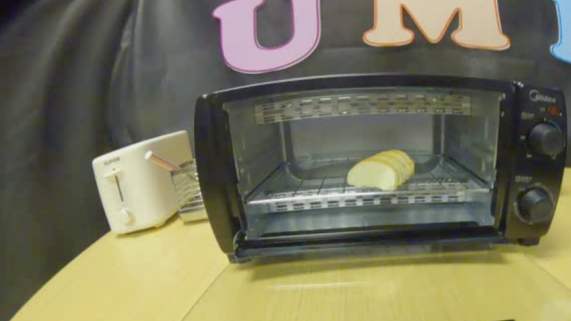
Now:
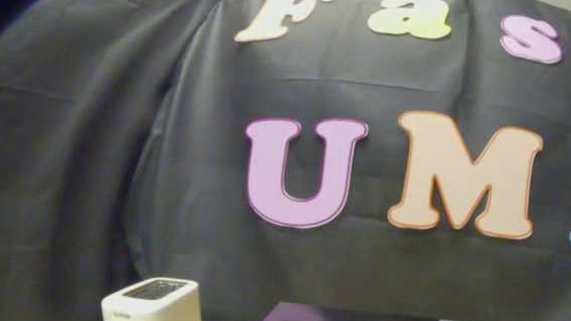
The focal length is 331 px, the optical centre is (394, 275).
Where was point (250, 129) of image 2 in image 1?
[216, 12]
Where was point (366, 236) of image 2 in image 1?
[345, 61]
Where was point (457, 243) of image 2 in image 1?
[438, 56]
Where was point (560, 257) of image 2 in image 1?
[545, 67]
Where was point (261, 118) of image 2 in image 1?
[225, 1]
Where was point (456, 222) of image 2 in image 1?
[432, 37]
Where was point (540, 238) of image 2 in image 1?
[520, 50]
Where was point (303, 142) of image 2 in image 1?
[270, 6]
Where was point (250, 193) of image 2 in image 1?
[225, 57]
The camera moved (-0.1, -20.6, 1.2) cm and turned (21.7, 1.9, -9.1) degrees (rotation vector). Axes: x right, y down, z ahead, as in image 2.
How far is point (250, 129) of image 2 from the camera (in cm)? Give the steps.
Match in image 1: (216, 12)
Lens distortion: too large to triangulate
Depth by eye ≈ 71.0 cm
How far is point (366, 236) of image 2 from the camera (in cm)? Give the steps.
Match in image 1: (345, 61)
Lens distortion: too large to triangulate
Depth by eye ≈ 76.6 cm
